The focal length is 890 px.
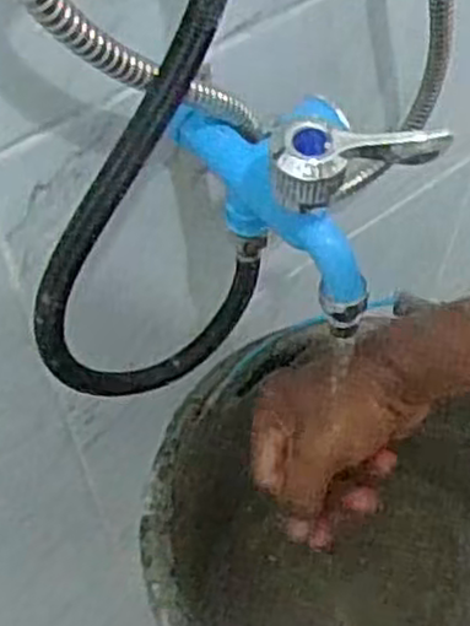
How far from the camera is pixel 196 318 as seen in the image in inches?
22.18

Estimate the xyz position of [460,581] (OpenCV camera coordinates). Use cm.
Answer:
(15.4, 18.3, 60.3)

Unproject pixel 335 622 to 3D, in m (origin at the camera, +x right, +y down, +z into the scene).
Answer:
(0.067, 0.205, 0.592)

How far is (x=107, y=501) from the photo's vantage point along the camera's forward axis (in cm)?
70.2

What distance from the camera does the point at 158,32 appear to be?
0.386 m

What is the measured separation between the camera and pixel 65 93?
381 millimetres

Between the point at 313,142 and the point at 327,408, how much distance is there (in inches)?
6.74

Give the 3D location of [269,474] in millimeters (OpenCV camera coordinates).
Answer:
(20, 91, 505)

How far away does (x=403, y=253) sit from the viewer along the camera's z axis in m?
0.831

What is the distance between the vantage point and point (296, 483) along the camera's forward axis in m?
0.478

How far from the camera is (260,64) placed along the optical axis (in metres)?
0.440

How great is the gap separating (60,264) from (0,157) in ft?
0.187

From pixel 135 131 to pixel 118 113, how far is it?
0.072m

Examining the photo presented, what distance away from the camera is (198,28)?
0.314 m

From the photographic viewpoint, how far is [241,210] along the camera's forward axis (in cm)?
41.0

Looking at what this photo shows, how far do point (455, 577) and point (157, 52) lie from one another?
1.337 feet
